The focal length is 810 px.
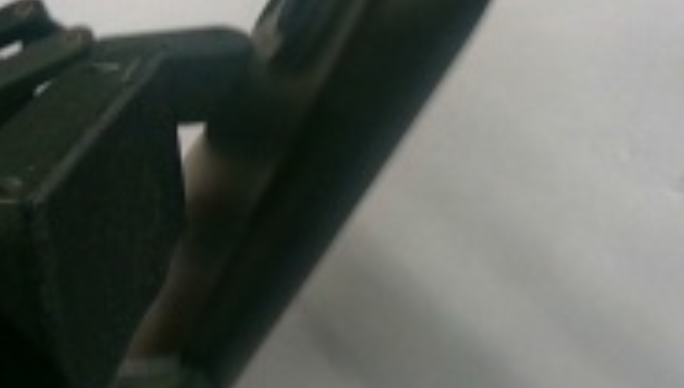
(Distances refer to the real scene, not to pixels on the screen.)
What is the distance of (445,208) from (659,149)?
6.6 centimetres

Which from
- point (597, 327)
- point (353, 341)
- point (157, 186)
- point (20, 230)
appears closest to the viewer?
point (20, 230)

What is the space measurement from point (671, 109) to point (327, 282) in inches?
4.63

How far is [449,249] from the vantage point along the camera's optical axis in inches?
9.54

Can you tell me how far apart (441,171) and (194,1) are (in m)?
0.153

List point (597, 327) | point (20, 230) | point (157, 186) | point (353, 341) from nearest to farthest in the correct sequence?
1. point (20, 230)
2. point (157, 186)
3. point (597, 327)
4. point (353, 341)

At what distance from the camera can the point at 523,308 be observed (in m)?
0.224

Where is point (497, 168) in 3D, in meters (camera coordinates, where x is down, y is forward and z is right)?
(-0.008, 0.243, 0.048)

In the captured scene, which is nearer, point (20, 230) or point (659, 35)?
point (20, 230)

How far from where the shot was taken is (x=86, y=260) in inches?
3.17

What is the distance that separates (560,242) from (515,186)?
2.2 cm

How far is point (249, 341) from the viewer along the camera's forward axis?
0.427ft

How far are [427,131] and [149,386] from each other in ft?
0.497

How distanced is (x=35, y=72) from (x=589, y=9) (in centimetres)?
16.2

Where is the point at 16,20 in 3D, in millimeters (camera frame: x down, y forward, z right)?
(-43, 199, -79)

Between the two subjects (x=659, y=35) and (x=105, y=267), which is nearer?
(x=105, y=267)

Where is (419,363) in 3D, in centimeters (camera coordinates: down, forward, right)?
(4.8, 23.5, 2.3)

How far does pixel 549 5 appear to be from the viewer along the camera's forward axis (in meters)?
0.252

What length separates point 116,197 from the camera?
87mm

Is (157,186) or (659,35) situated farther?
(659,35)

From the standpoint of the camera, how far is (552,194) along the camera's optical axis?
0.230m

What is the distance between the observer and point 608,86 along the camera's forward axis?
23.2cm

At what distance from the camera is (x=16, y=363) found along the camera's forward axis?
0.254ft
